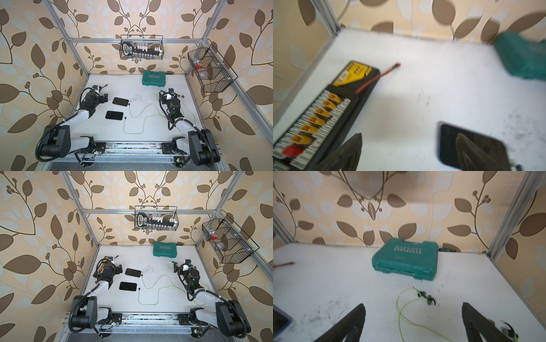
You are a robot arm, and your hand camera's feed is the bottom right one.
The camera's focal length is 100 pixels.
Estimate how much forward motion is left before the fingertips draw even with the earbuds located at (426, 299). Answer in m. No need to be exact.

0.14 m

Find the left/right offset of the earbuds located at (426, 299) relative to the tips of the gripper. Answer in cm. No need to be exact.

4 cm right

